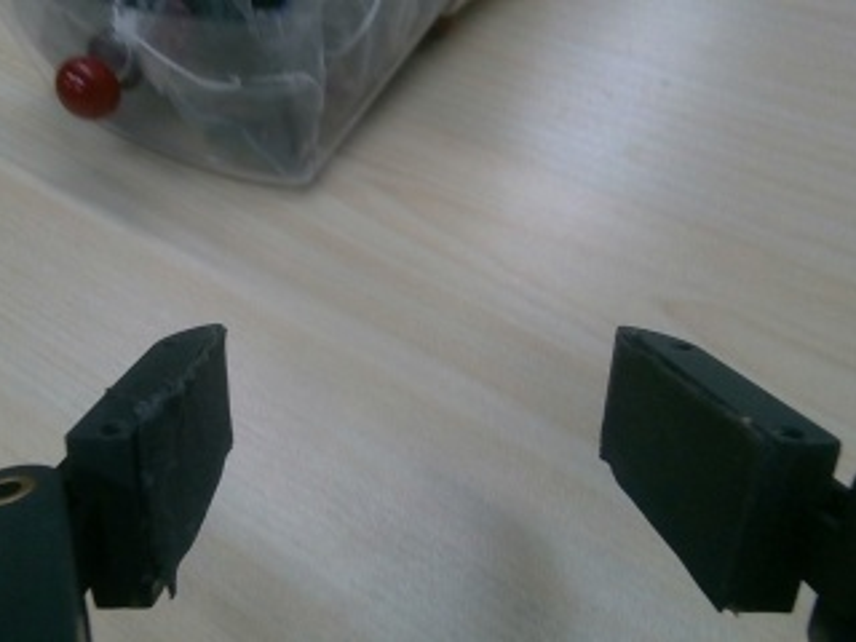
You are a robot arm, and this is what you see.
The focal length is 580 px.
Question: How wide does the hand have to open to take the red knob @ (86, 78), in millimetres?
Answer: 17 mm

